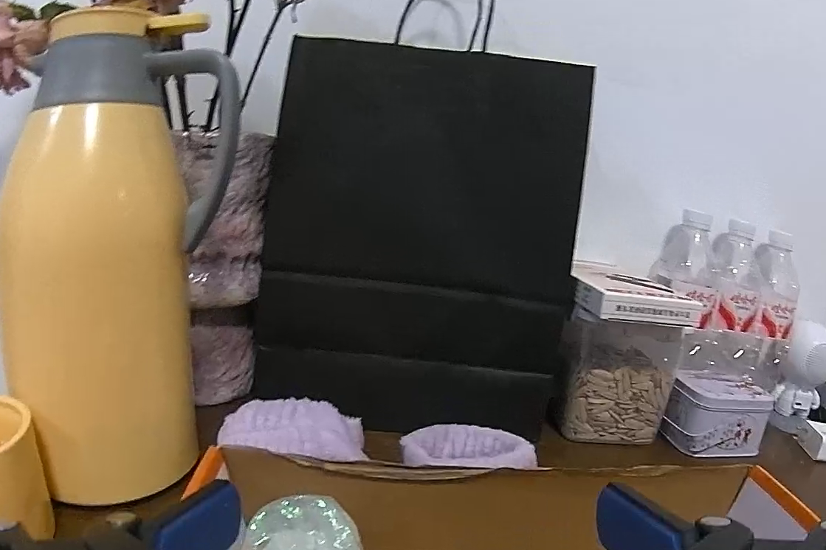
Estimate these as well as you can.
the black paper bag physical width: 247 millimetres
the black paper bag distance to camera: 424 millimetres
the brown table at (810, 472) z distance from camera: 440 millimetres
